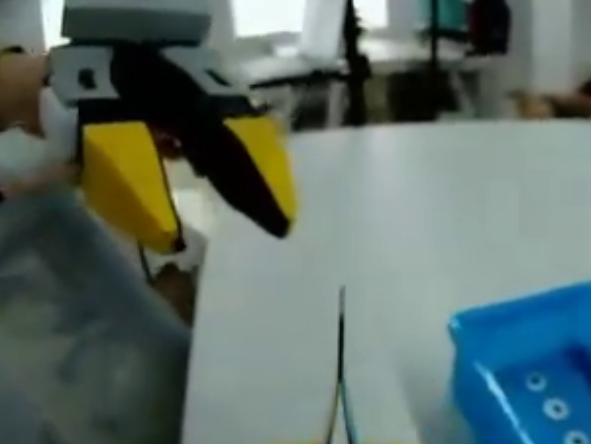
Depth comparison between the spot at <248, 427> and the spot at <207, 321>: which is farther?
I'd go with the spot at <207, 321>.
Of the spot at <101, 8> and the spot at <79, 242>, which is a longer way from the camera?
The spot at <79, 242>.
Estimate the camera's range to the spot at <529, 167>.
21.2 in from the camera.
